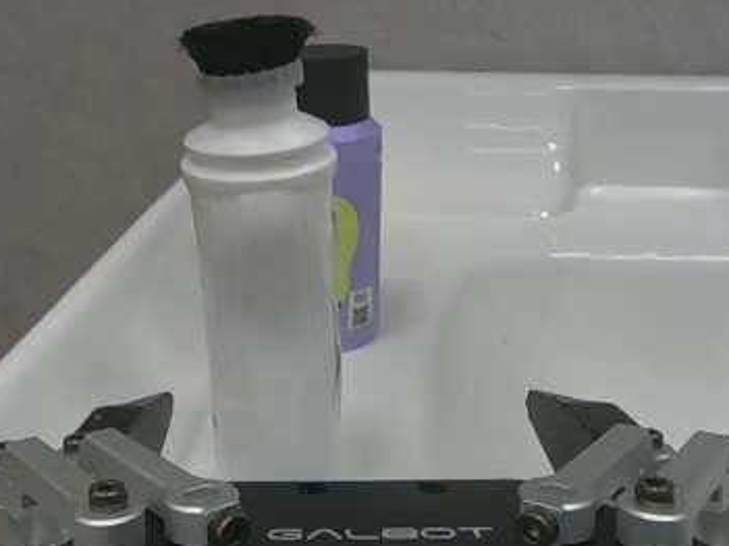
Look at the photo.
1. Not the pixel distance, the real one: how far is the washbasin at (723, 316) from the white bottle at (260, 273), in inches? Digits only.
12.8
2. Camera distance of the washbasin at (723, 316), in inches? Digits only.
17.7
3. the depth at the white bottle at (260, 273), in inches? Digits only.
8.2
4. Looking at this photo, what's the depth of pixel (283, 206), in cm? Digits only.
20.0
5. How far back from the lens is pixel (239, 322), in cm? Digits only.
21.8
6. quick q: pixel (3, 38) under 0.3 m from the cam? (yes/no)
no
